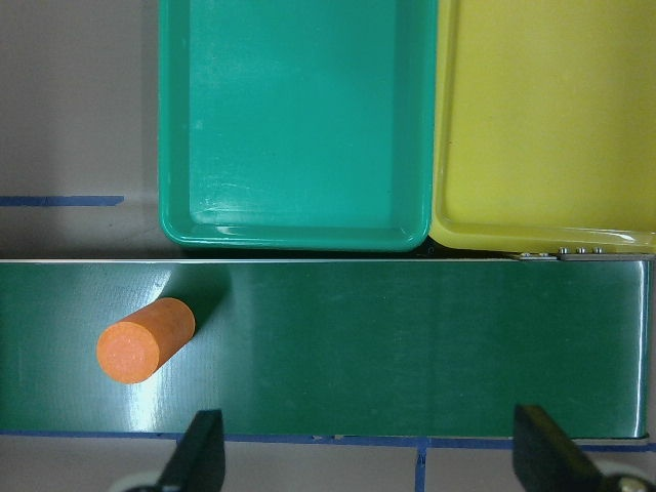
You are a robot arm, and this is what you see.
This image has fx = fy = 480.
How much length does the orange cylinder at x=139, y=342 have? 8.3 centimetres.
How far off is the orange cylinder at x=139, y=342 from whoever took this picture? 32.8 centimetres.
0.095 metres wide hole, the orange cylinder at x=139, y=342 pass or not Yes.
